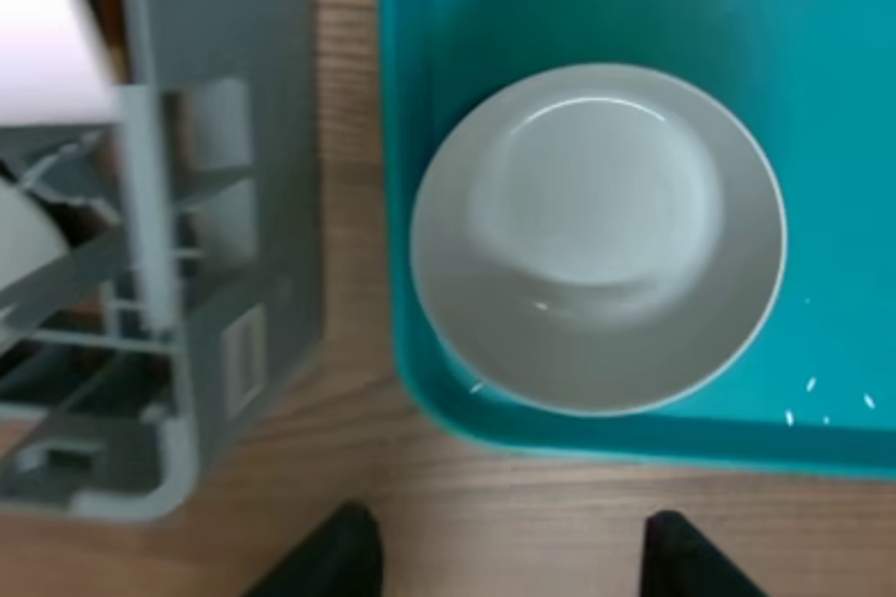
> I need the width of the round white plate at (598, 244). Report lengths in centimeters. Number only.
12.6
